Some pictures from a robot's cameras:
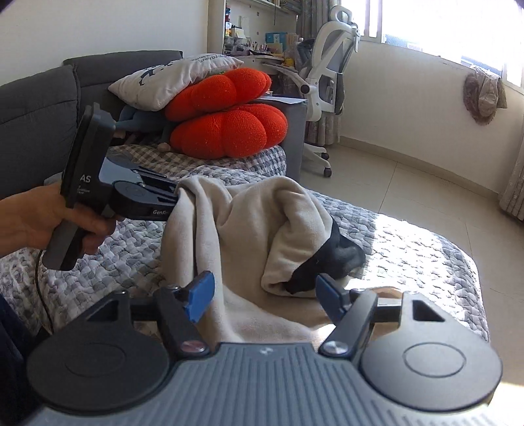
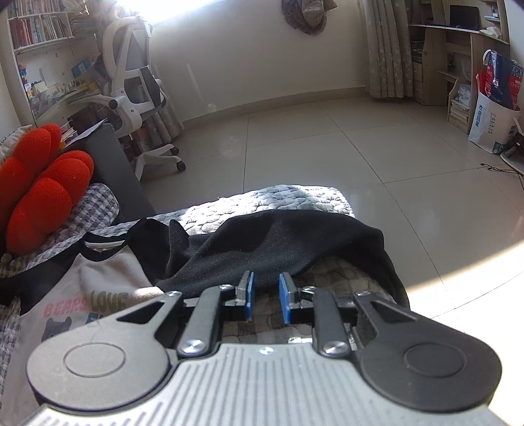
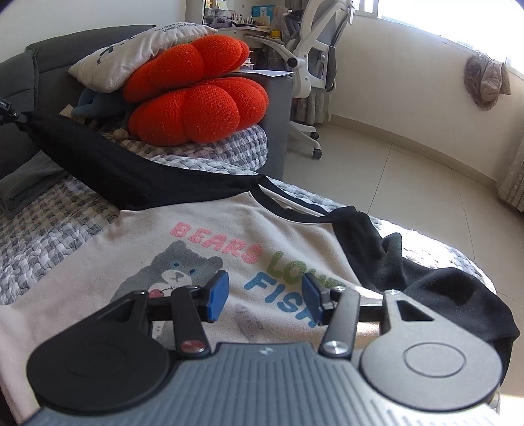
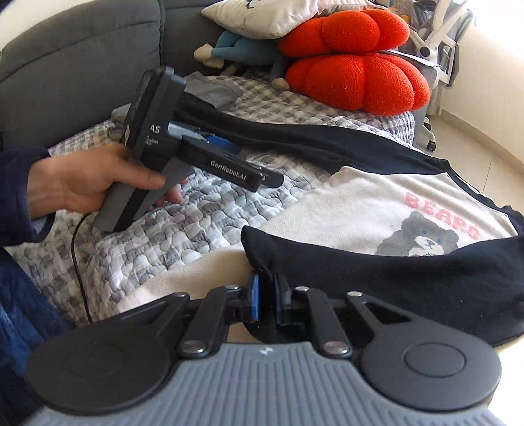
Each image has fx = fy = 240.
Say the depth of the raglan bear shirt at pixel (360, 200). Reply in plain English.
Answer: From the lens, the raglan bear shirt at pixel (360, 200) is about 25.4 cm away.
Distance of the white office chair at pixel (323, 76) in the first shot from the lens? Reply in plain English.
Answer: The camera depth at the white office chair at pixel (323, 76) in the first shot is 120.1 cm.
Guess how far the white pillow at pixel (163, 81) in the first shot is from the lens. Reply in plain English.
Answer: The estimated depth of the white pillow at pixel (163, 81) in the first shot from the camera is 61.0 cm.
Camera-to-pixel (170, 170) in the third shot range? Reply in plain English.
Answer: Pixel (170, 170) in the third shot has a depth from the camera of 36.0 cm.
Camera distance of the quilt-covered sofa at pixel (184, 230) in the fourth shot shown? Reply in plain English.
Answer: The distance between the camera and the quilt-covered sofa at pixel (184, 230) in the fourth shot shown comes out to 22.9 cm.
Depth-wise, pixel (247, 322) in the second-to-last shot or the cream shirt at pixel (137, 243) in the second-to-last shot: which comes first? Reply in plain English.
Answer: In the depth comparison of pixel (247, 322) in the second-to-last shot and the cream shirt at pixel (137, 243) in the second-to-last shot, the closer one is pixel (247, 322) in the second-to-last shot.
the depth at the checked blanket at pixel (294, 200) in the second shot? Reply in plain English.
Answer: The z-distance from the camera to the checked blanket at pixel (294, 200) in the second shot is 31.3 cm.
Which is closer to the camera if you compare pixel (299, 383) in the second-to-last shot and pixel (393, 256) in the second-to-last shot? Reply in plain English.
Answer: Of pixel (299, 383) in the second-to-last shot and pixel (393, 256) in the second-to-last shot, the camera is closer to pixel (299, 383) in the second-to-last shot.
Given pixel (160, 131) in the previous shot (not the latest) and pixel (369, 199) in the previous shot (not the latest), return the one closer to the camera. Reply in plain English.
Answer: Of the two, pixel (160, 131) in the previous shot (not the latest) and pixel (369, 199) in the previous shot (not the latest), the one nearest the camera is pixel (160, 131) in the previous shot (not the latest).
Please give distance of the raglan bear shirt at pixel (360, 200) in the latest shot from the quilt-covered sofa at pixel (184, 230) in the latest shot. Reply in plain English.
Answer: The 3D distance between the raglan bear shirt at pixel (360, 200) in the latest shot and the quilt-covered sofa at pixel (184, 230) in the latest shot comes to 18.9 cm.
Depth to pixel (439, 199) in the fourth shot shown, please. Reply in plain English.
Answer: Relative to the camera, pixel (439, 199) in the fourth shot shown sits at a depth of 25.4 cm.
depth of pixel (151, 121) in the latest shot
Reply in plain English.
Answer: The photo places pixel (151, 121) in the latest shot at a depth of 17.3 cm.
